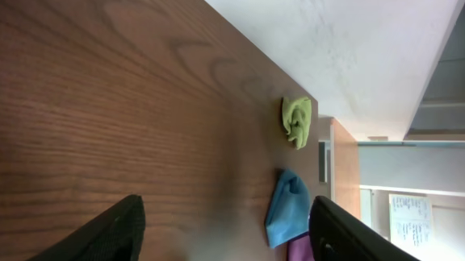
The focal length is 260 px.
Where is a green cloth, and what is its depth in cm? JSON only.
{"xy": [297, 109], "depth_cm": 71.3}
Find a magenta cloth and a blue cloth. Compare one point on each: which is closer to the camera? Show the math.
Magenta cloth: pixel (299, 245), depth ~ 69.7 cm
Blue cloth: pixel (288, 213), depth ~ 58.3 cm
Comparison: 58.3 < 69.7
Closer to the camera: blue cloth
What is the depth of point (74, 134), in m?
0.235
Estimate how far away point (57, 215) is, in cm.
22.0
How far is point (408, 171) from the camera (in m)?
2.864
